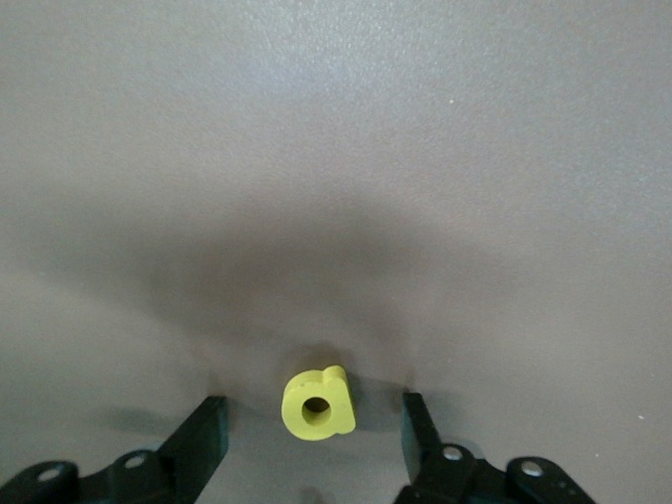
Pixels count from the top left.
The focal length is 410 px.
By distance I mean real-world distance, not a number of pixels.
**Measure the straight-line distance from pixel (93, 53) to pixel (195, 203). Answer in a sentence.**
Pixel (93, 53) and pixel (195, 203) sit about 4.8 cm from each other.

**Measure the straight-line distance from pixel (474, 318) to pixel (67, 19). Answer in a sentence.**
Pixel (474, 318) and pixel (67, 19) sit about 15.2 cm from each other.

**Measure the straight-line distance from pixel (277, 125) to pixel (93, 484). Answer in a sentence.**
Pixel (277, 125) and pixel (93, 484) sit about 10.9 cm from each other.

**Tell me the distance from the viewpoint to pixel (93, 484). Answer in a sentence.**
Pixel (93, 484) sits 10.5 cm from the camera.

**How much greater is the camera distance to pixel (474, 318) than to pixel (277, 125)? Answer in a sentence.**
Relative to pixel (277, 125), pixel (474, 318) is further back by 2.2 cm.

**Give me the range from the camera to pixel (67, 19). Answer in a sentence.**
The camera is separated from pixel (67, 19) by 10.9 cm.

